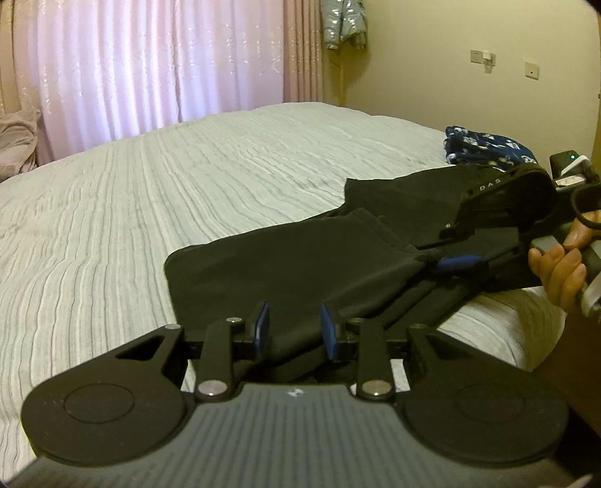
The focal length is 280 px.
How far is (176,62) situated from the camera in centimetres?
144.9

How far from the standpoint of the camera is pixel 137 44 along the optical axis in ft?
4.048

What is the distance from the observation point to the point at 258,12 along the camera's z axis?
1530 millimetres

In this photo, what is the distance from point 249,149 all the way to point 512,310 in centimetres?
72.1

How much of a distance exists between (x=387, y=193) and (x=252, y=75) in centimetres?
185.7

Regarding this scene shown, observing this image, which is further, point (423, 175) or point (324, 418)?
point (423, 175)

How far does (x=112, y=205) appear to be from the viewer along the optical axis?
0.505 metres

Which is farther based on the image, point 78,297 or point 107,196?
point 107,196

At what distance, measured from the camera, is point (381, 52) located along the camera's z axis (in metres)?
1.837

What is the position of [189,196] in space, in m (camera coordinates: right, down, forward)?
(-0.203, -0.092, 0.517)

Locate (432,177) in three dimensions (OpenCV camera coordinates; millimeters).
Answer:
(230, -111, 426)

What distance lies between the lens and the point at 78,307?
24.6 cm

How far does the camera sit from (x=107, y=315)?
24.3 cm

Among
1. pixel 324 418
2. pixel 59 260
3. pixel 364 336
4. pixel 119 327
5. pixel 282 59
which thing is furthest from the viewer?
pixel 282 59

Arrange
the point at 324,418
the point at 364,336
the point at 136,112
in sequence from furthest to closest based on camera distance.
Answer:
the point at 136,112
the point at 364,336
the point at 324,418

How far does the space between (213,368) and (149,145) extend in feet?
3.421

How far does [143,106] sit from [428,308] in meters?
1.896

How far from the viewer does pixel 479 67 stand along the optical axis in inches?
49.77

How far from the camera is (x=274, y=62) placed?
5.935 ft

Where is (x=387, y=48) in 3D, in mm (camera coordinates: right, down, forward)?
(741, -1552, 1775)

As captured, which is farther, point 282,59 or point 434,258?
point 282,59

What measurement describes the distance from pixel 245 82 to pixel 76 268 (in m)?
1.895
